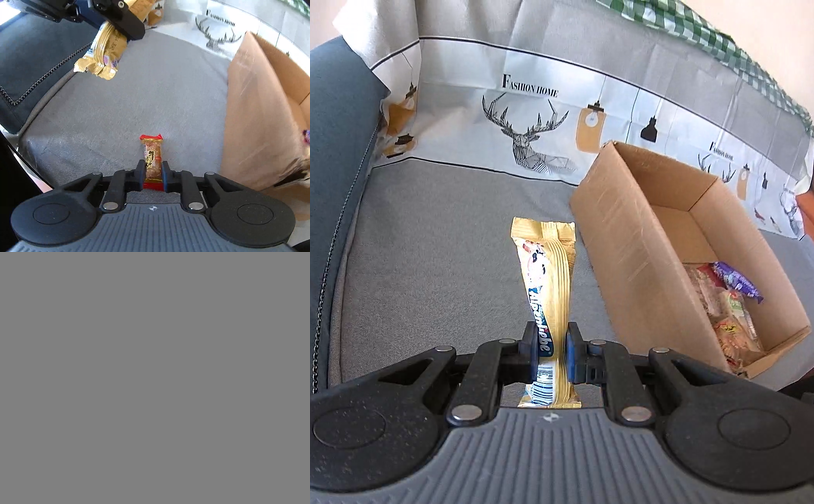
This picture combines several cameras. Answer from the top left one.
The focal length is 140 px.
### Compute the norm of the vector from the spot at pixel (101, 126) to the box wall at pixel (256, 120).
19.5 cm

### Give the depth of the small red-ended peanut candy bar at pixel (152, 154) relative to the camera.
15.2 cm

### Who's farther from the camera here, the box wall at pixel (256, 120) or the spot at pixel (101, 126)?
The spot at pixel (101, 126)

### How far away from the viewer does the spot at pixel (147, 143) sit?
17.4 cm

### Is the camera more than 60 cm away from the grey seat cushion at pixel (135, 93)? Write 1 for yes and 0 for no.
0

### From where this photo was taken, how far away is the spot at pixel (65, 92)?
22.0 cm

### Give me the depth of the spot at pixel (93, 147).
17.2 cm

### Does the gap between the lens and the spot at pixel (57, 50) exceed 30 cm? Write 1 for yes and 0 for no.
0

